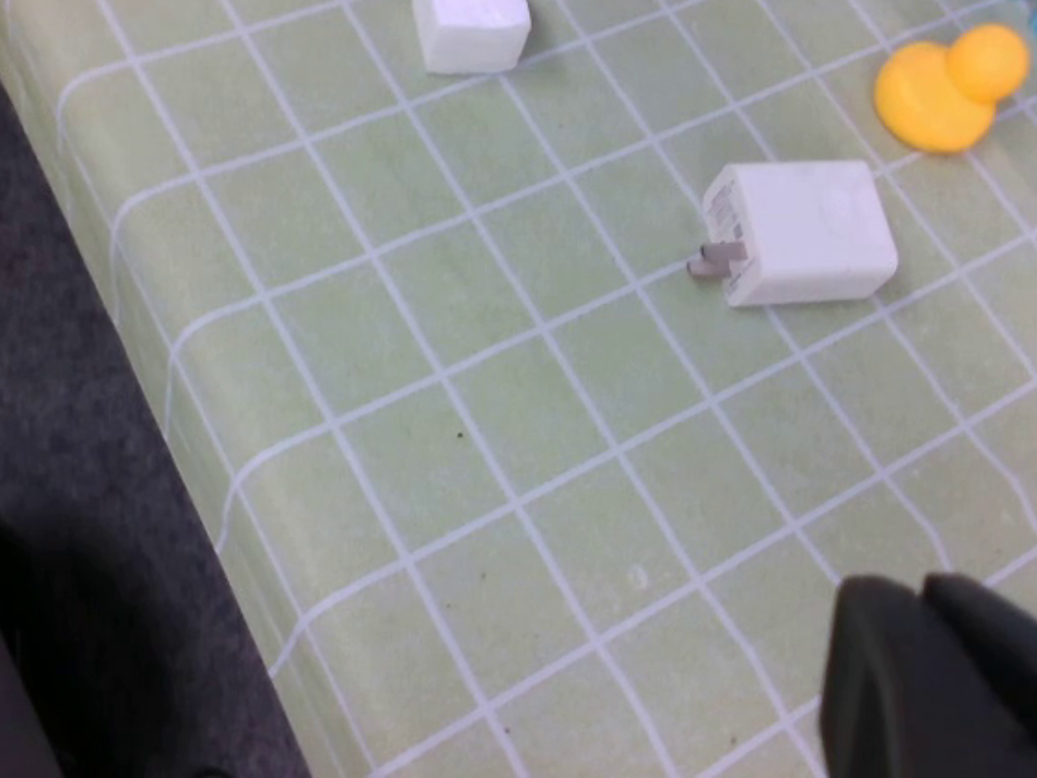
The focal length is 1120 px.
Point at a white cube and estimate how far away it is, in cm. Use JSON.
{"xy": [471, 12], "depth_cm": 38.0}
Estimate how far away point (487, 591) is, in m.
0.329
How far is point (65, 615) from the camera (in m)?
0.790
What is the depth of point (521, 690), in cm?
32.0
